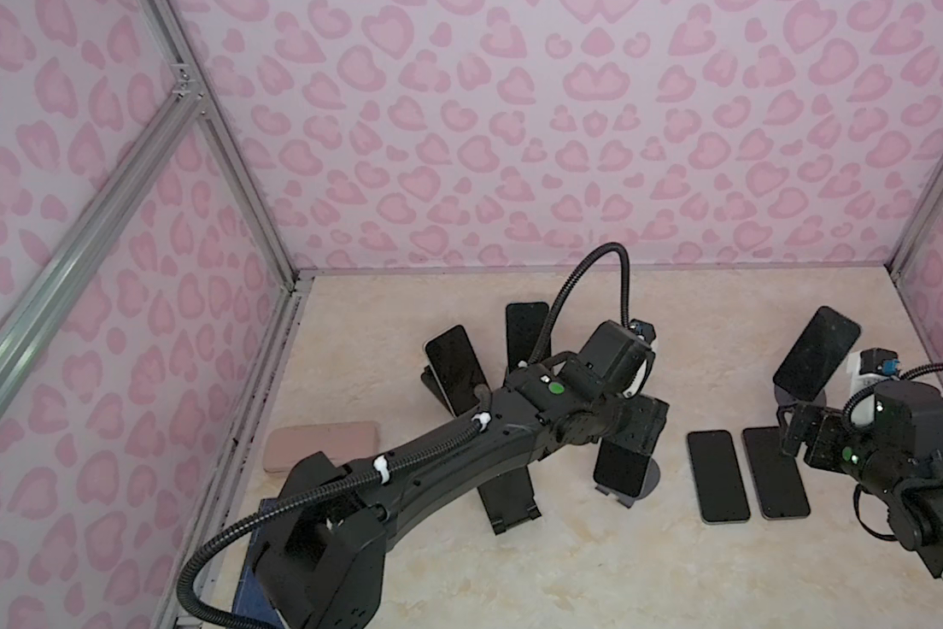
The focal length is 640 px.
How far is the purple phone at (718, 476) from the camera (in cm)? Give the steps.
True size ~ 14.0 cm
Edges: (707, 430), (728, 521)
Size in the image = sqrt((728 - 707)**2 + (521 - 430)**2) = 93 px
Depth = focal length * true size / size in the image = 640 * 14.0 / 93 = 96.3 cm
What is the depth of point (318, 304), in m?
1.185
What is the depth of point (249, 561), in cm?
49.3
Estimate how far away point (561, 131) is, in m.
1.040
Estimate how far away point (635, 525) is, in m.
0.909
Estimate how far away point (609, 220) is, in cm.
118.0
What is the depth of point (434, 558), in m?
0.883
